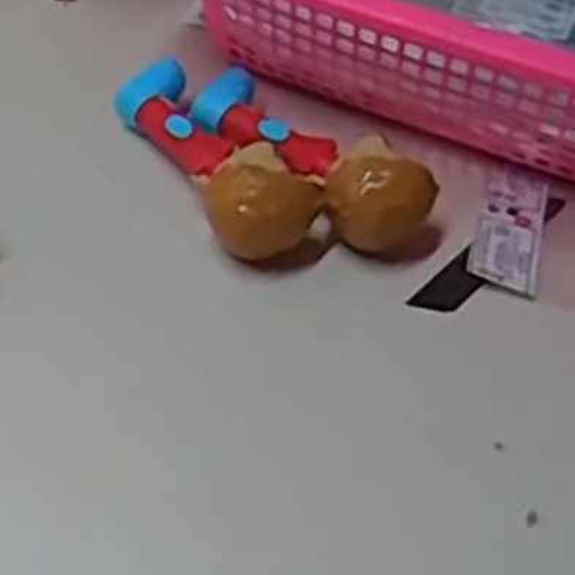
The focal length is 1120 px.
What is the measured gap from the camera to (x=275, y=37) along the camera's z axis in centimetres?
52.2

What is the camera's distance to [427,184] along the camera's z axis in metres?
0.480

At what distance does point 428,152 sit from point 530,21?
8.3cm

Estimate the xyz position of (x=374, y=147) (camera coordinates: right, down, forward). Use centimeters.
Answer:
(3.7, -5.9, 47.5)

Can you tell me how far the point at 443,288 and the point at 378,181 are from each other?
0.054 metres

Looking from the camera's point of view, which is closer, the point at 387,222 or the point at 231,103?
the point at 387,222

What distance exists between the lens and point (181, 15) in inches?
23.95

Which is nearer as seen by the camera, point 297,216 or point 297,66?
point 297,216

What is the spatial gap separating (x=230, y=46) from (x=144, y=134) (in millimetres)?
69

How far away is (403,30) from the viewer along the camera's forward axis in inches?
18.22

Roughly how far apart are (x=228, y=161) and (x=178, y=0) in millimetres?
182

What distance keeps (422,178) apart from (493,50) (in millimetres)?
62

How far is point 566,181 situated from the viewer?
529 millimetres

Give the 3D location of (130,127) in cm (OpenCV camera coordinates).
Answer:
(-7.5, -7.6, 52.8)

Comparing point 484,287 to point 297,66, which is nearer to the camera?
point 484,287

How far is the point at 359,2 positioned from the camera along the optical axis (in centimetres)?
46.1

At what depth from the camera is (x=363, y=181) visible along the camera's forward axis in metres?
0.476

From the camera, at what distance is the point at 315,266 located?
19.46 inches

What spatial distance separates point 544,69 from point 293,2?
0.374 ft

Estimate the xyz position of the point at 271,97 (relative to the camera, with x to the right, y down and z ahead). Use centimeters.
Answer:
(-0.8, -9.8, 57.3)

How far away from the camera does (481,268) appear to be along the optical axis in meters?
0.487
